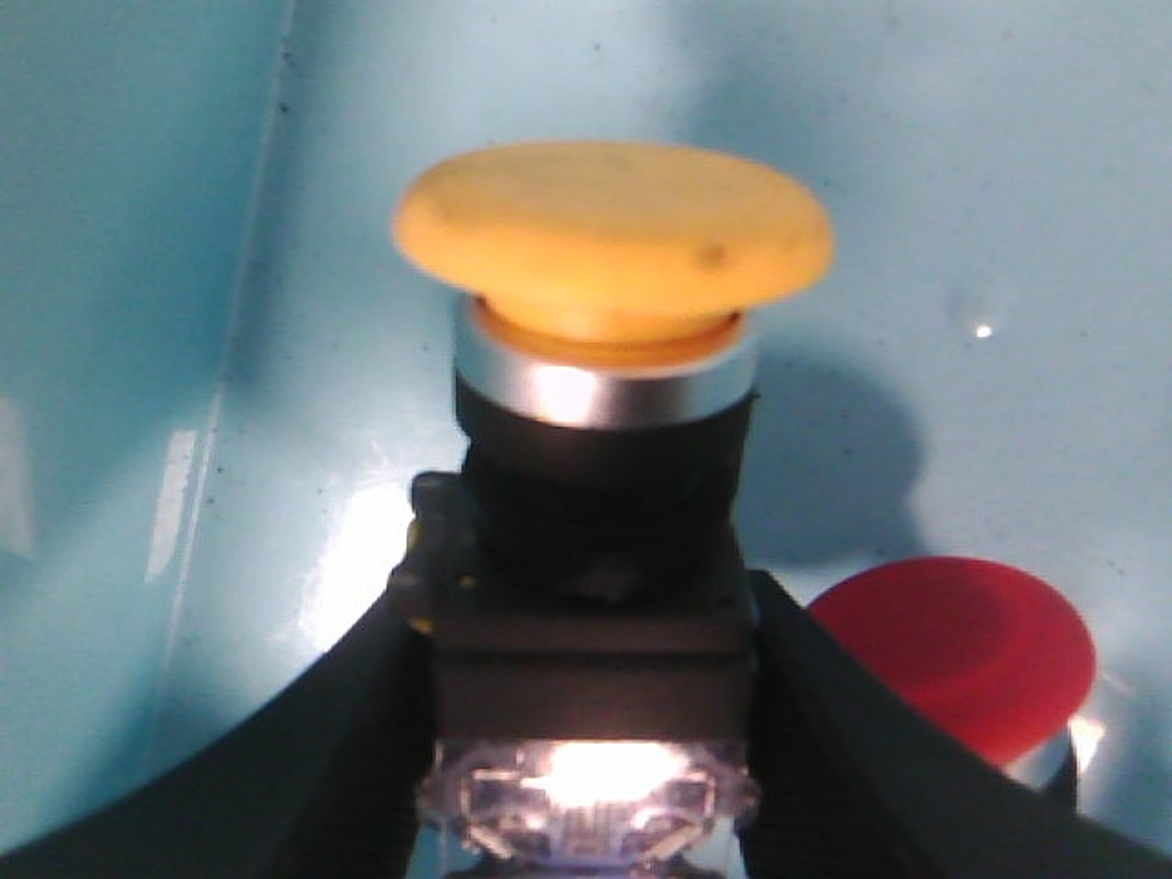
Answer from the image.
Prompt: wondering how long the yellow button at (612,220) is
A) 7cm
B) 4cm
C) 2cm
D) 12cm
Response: B

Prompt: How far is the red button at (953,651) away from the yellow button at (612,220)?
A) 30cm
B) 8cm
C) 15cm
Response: B

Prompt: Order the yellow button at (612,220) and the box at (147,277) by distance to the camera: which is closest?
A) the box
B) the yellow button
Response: B

